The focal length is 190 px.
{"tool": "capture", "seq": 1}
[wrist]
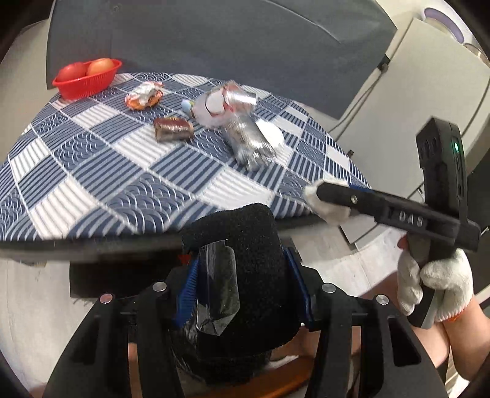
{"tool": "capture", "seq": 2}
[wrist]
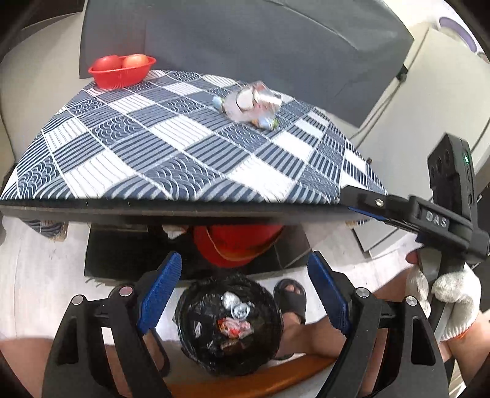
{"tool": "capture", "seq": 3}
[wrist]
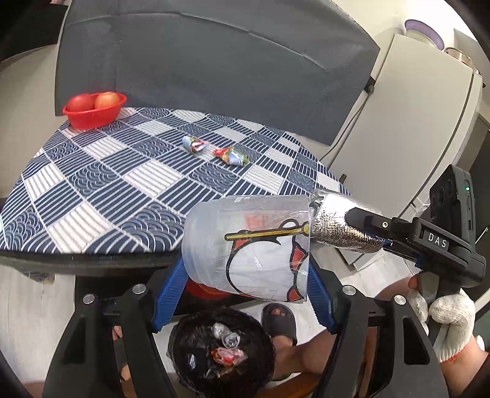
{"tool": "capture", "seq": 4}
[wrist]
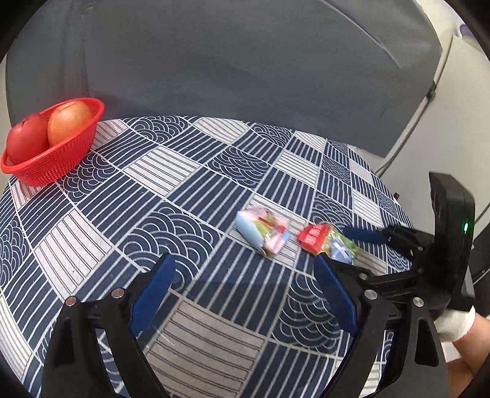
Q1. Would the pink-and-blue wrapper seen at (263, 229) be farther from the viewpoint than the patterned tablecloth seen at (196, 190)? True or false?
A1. False

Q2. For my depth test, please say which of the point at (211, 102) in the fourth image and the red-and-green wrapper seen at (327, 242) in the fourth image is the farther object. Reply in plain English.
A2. The point at (211, 102) in the fourth image is further.

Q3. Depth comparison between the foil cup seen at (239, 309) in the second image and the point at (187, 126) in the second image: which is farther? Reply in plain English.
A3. That's the foil cup seen at (239, 309) in the second image.

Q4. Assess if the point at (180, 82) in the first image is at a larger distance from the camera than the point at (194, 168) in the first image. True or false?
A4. True

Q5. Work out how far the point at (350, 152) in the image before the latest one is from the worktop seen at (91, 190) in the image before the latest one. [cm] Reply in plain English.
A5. Around 100.6 cm.

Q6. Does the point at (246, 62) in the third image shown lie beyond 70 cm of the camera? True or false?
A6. False

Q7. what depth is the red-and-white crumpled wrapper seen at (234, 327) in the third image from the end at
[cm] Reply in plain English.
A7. That's 41.4 cm.

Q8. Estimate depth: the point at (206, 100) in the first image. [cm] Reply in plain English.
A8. About 25.2 cm from the camera.

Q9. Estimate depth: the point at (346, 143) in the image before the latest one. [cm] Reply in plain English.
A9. About 84.7 cm from the camera.

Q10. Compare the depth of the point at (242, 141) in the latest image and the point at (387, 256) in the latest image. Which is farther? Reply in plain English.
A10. That would be the point at (242, 141) in the latest image.

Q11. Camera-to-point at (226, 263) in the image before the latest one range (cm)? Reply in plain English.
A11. Its depth is about 9.0 cm.

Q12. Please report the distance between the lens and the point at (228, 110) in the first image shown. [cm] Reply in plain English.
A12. It's 24.7 cm away.

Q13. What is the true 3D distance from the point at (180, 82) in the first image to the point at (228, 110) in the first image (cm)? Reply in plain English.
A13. 28.7 cm

